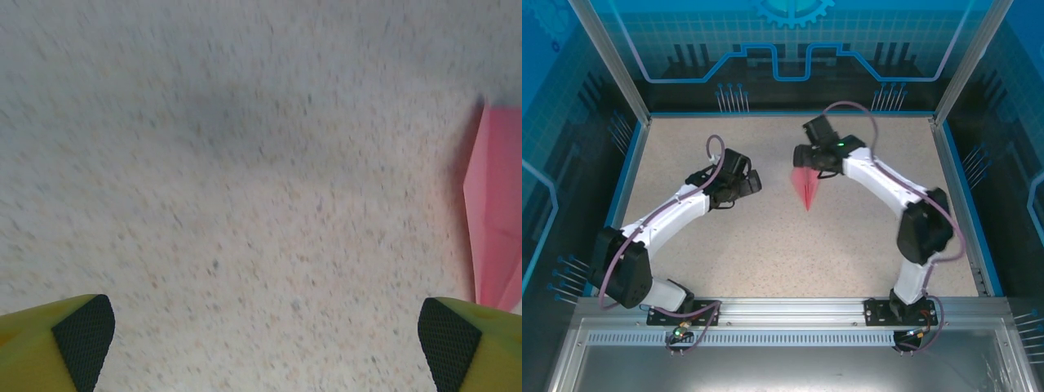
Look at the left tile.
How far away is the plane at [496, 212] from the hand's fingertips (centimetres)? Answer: About 24.6 cm
